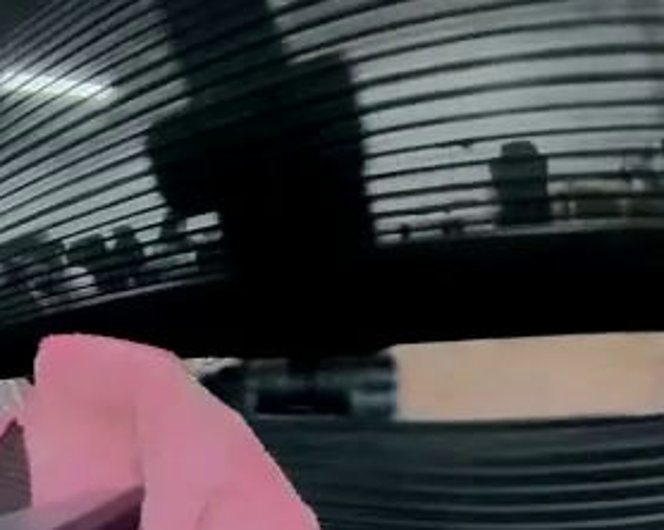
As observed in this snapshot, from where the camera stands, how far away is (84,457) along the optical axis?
79mm

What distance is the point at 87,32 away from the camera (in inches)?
2.97

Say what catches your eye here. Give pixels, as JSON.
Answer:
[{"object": "headrest", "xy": [407, 79]}]

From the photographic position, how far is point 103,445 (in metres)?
0.08

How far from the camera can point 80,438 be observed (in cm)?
8.0

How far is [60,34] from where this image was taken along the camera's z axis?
0.07m
